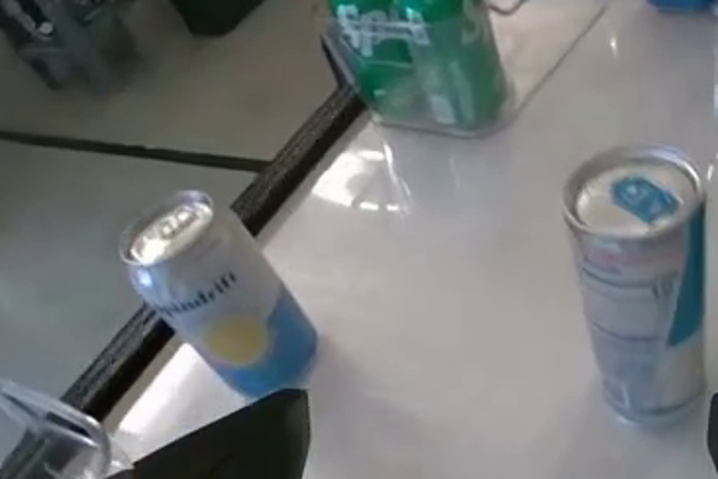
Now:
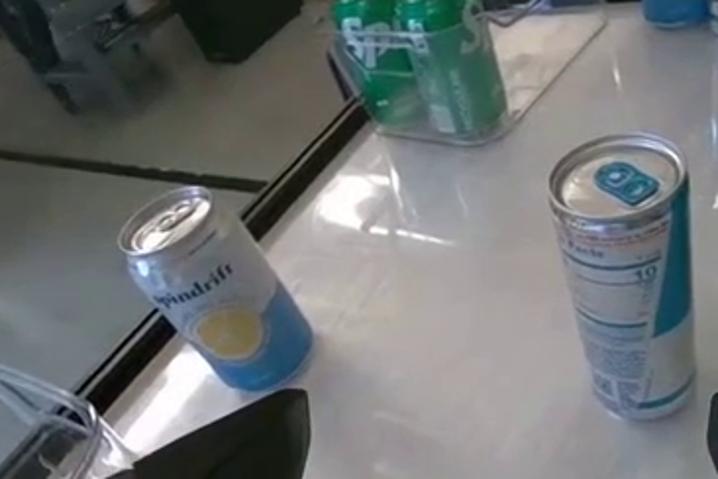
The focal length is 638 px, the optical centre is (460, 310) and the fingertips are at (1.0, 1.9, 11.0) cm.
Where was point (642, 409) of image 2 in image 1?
[654, 416]
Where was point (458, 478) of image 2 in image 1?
out of view
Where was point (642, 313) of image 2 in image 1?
[656, 327]
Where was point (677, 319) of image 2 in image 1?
[690, 331]
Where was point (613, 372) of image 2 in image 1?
[624, 380]
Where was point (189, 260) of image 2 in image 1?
[192, 268]
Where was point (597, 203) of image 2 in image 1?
[613, 219]
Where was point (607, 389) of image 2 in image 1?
[618, 396]
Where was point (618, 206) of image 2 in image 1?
[635, 224]
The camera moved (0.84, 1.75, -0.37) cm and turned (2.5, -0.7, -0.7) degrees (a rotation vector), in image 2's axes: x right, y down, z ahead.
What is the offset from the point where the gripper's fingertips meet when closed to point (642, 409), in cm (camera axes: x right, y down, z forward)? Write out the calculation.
Match in image 1: (654, 416)
Lens distortion: small
Without the rotation = (654, 416) rotated by (-2.5, 0.7, 0.7) degrees = (663, 448)
Disparity in y = 448 - 409 = 39 px
Pixels from centre = 448 - 310 = 138 px
Depth = (focal length * move down - pixels from centre * move ahead) / disparity = (638 * 1.75 - 138 * (-0.37)) / 39 = (1116.5 - (-51.06)) / 39 = 1167.56 / 39 = 29.9 cm
Right of the camera = (x - centre x) * depth / focal length = (642 - 460) * 29.9 / 638 = 8.5 cm
Down from the camera = (y - centre y) * depth / focal length = (409 - 310) * 29.9 / 638 = 4.6 cm
From the fingertips = (right, down, depth) - fingertips = (8.5, 4.6, 29.9) - (1.0, 1.9, 11.0) = (7.5, 2.7, 18.9) cm
If I closed now, would that point be between the fingertips? no
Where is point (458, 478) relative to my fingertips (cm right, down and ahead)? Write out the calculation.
Match in image 1: out of view, so can't triangulate
Depth by eye: about 32.3 cm
Right of the camera = (x - centre x) * depth / focal length = (458 - 460) * 32.3 / 638 = -0.1 cm
Down from the camera = (y - centre y) * depth / focal length = (478 - 310) * 32.3 / 638 = 8.5 cm
From the fingertips = (right, down, depth) - fingertips = (-0.1, 8.5, 32.3) - (1.0, 1.9, 11.0) = (-1.1, 6.6, 21.3) cm
If I closed now, would that point be between the fingertips? no
